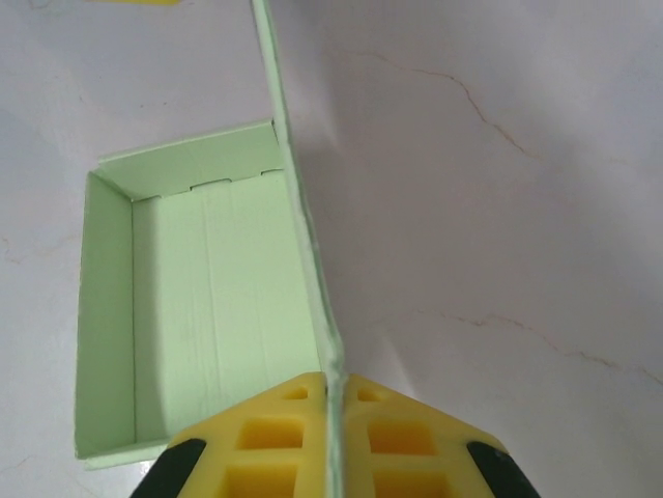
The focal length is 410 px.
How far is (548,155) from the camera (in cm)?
24.0

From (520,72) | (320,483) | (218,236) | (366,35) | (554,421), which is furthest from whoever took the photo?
(366,35)

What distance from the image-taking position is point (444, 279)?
0.223 metres

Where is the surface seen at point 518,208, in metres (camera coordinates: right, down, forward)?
(0.108, -0.023, 0.232)

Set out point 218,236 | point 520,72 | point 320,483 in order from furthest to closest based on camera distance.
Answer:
point 520,72
point 218,236
point 320,483

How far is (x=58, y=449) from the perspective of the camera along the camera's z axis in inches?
8.35

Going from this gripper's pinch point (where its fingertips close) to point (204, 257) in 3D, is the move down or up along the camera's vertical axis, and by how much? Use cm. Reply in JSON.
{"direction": "up", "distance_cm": 2.9}

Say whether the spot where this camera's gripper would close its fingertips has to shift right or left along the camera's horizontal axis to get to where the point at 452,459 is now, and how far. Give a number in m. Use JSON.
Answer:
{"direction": "right", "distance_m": 0.016}

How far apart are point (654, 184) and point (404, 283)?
154mm

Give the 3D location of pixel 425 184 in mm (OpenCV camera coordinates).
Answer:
(57, -38, 241)

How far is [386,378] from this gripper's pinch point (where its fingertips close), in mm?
123

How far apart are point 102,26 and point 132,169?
0.162 m

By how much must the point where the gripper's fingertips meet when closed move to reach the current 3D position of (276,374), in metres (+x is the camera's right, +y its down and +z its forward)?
(-0.029, 0.032, 0.118)

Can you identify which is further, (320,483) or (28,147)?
(28,147)

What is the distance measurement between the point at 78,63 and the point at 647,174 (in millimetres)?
384

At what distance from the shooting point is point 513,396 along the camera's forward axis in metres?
0.201

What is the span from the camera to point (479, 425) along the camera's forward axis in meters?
0.199

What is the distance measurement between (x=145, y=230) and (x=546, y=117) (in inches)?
9.96

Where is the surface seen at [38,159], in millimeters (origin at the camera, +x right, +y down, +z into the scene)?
(-196, -60, 271)

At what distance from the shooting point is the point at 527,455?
193mm

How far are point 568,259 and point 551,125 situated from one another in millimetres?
86

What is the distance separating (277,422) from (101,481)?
194 mm

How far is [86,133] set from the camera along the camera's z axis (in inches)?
10.82

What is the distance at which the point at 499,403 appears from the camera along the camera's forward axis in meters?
0.201

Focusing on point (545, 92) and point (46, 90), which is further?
point (46, 90)

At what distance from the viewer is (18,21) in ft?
1.031

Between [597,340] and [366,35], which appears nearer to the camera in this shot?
[597,340]
